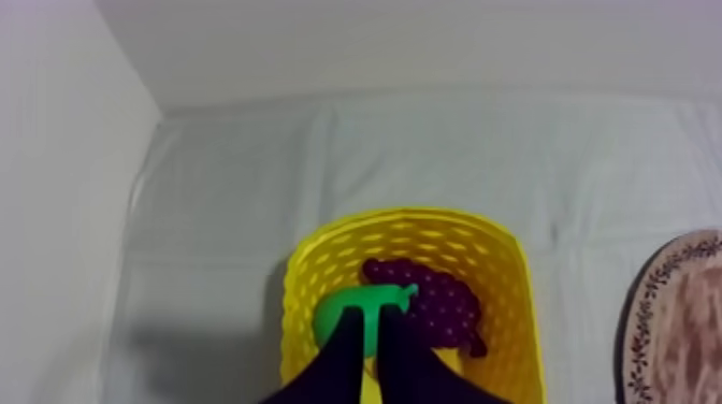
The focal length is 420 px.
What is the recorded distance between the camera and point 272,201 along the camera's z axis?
1.484 ft

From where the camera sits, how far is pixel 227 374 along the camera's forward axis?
0.376 metres

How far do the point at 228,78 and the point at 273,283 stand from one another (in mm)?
271

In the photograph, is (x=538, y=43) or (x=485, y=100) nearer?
(x=538, y=43)

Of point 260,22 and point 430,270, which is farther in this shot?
point 260,22

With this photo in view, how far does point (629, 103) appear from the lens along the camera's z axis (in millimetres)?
455

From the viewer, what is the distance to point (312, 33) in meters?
0.441

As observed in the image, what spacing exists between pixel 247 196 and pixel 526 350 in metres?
0.330

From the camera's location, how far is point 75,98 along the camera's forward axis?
1.208ft

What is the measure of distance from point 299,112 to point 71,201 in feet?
0.959

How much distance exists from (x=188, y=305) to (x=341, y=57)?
33.2 centimetres

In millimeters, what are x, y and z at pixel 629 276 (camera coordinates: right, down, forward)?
(284, 75, 369)

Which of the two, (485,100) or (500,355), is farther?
(485,100)

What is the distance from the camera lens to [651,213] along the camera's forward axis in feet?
1.287

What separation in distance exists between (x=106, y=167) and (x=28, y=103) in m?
0.146

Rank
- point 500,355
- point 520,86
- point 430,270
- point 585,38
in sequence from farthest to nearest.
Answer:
point 520,86
point 585,38
point 430,270
point 500,355

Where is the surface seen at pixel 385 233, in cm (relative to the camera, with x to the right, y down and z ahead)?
(2.0, 2.3, 33.9)

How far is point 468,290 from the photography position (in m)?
0.354

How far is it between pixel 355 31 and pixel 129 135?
1.039ft

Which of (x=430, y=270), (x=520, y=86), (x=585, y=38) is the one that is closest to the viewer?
(x=430, y=270)

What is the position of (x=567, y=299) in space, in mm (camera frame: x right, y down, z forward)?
(207, 93, 371)

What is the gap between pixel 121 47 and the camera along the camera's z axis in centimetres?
43.8

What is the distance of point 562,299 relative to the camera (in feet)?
1.221
